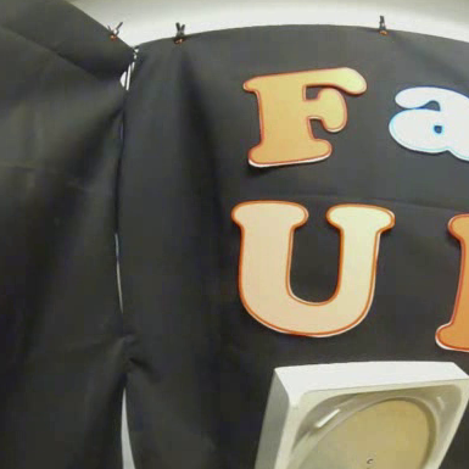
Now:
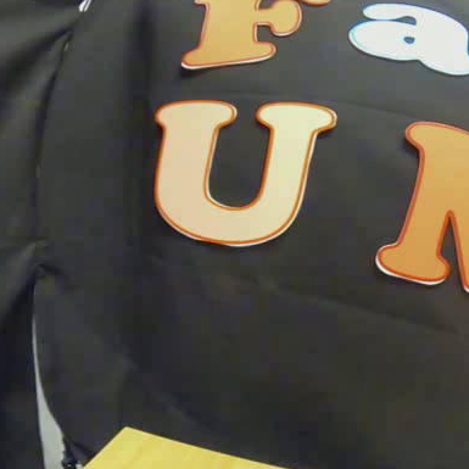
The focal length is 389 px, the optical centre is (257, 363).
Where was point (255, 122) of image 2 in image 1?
[325, 223]
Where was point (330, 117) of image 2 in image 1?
[389, 217]
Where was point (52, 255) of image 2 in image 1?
[140, 349]
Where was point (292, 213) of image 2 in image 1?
[366, 306]
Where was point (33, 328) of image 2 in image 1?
[123, 416]
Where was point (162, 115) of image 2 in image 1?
[237, 213]
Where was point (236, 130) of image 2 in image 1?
[309, 231]
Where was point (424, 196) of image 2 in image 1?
[467, 281]
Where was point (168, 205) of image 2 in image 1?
[254, 302]
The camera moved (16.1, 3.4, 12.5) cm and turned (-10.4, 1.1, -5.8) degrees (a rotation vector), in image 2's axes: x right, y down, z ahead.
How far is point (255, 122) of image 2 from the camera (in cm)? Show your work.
Match in image 1: (325, 223)
Lens distortion: too large to triangulate
Depth ≈ 54.1 cm
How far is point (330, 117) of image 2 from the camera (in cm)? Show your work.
Match in image 1: (389, 217)
Lens distortion: too large to triangulate
Depth ≈ 50.0 cm
